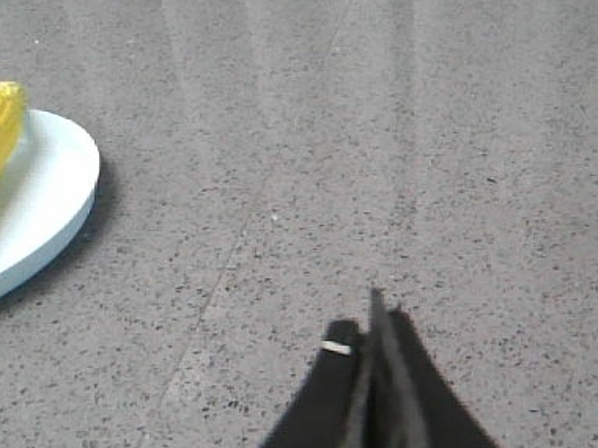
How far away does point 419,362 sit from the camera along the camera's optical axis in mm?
97

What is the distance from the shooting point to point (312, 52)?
55.6cm

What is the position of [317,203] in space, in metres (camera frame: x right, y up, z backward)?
(0.010, 0.011, -0.409)

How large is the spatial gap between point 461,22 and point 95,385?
0.388 meters

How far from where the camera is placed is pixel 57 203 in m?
0.419

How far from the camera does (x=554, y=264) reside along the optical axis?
0.353 m

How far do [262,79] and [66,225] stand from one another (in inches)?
7.71

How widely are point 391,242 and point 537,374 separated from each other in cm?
10.1

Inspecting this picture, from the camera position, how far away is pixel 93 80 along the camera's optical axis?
55.0 cm

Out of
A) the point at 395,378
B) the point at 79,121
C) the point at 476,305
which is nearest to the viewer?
the point at 395,378

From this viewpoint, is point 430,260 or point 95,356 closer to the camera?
point 95,356

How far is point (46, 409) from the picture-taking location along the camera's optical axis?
320 millimetres

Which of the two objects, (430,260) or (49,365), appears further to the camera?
(430,260)

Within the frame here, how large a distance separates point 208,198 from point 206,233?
1.18 inches

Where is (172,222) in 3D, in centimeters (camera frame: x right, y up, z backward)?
(-6.5, 0.1, -40.9)

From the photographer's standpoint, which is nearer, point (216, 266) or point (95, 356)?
point (95, 356)

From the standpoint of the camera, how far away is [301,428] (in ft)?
0.278

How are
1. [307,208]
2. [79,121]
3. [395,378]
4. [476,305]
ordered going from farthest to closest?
[79,121]
[307,208]
[476,305]
[395,378]

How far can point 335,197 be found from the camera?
0.411 meters

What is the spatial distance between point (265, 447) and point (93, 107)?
1.528 feet

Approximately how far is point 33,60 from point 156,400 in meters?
0.357

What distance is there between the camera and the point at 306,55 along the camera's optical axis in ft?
1.810

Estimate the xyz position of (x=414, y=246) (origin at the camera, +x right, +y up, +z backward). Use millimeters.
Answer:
(56, -11, -373)
